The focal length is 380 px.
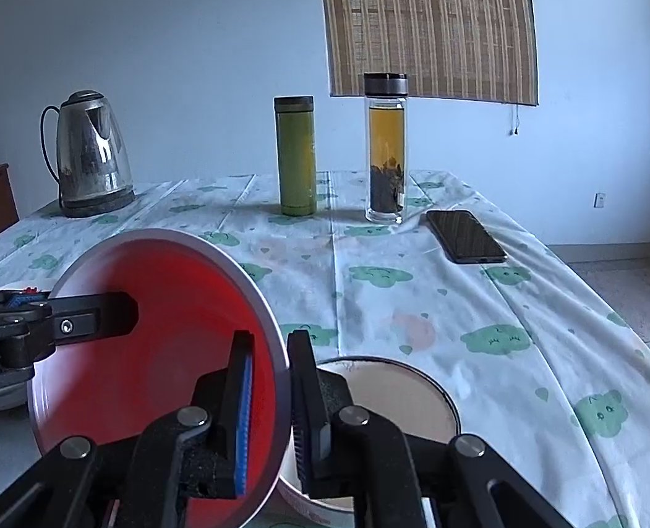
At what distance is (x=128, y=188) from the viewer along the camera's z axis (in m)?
0.69

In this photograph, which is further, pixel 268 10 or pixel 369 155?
pixel 268 10

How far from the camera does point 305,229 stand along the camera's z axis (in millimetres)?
544

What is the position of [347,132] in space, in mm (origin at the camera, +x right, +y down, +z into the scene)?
(125, -658, 1846)

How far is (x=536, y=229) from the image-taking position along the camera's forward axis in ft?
6.79

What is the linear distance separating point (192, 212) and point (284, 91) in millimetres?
1348

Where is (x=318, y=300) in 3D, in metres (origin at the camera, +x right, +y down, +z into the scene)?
(-0.006, 0.036, 0.378)

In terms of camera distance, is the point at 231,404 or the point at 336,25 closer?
the point at 231,404

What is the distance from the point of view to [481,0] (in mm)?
1526

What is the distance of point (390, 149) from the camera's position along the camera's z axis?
20.68 inches

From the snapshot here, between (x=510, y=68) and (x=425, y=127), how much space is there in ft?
2.02

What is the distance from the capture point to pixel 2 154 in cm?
179.1

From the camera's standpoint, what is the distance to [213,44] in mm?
1605

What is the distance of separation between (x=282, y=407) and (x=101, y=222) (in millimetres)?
643

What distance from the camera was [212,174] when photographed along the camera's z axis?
6.243 ft

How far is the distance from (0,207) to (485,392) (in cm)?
275.0

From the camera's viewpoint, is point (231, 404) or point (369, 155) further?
point (369, 155)

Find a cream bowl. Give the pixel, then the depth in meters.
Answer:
(392, 393), 0.221 meters
